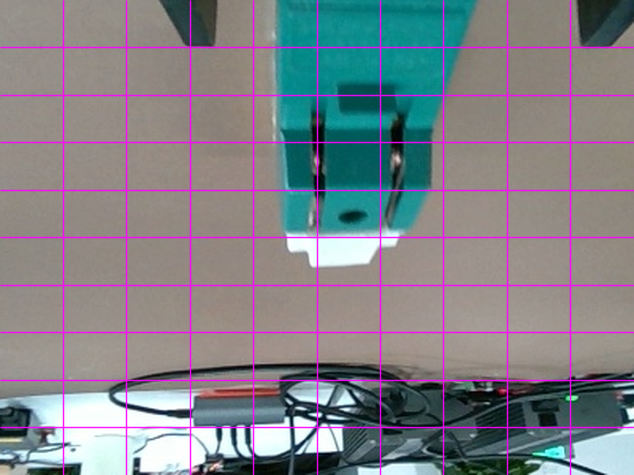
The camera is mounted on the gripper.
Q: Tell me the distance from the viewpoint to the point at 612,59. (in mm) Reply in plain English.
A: About 197 millimetres.
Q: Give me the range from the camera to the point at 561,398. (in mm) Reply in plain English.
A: Around 692 millimetres.
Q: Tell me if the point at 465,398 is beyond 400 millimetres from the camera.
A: yes
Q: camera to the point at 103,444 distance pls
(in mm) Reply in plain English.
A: Somewhere near 898 millimetres.
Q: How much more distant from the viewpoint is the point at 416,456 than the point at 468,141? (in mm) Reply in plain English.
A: That's about 556 millimetres.
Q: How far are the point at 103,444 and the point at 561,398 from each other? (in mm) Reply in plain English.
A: Close to 634 millimetres.
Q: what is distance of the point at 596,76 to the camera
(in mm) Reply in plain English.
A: 204 millimetres or so.
